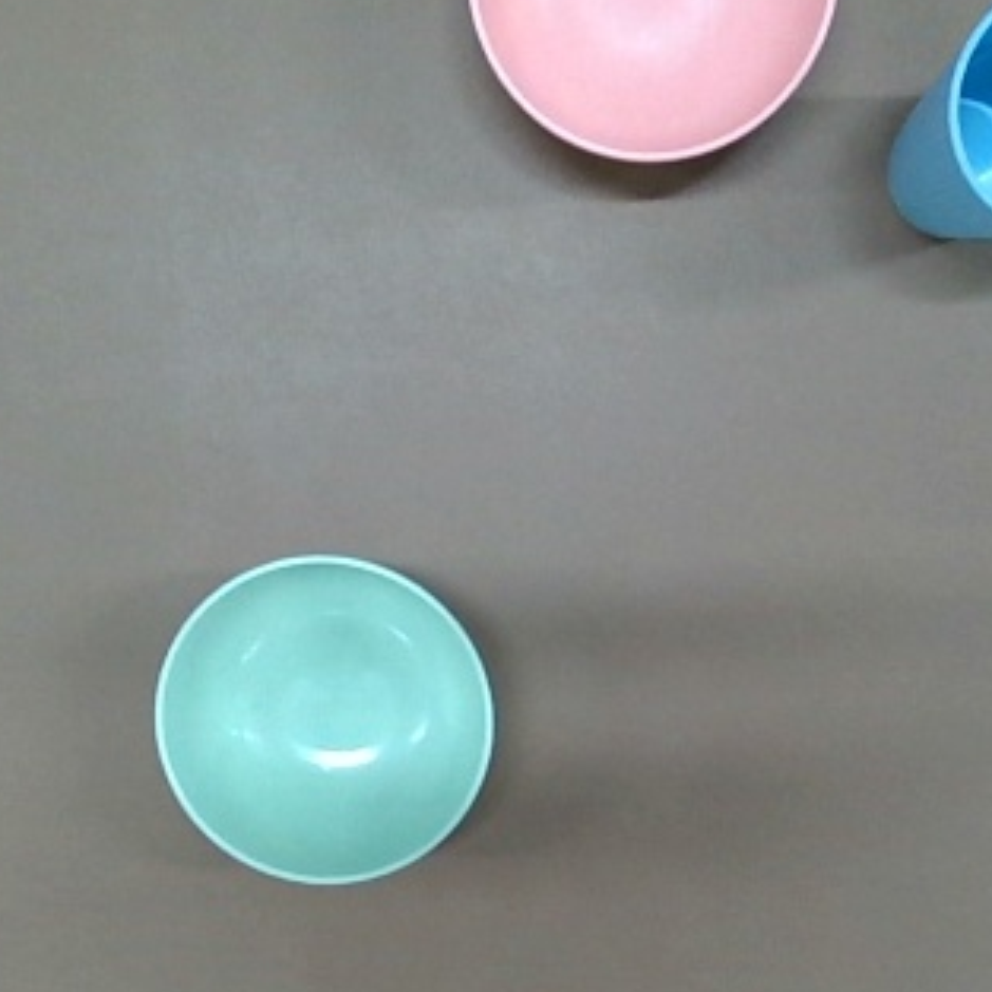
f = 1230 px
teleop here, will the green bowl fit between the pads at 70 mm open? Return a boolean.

false

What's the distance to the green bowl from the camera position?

Maybe 539 mm.

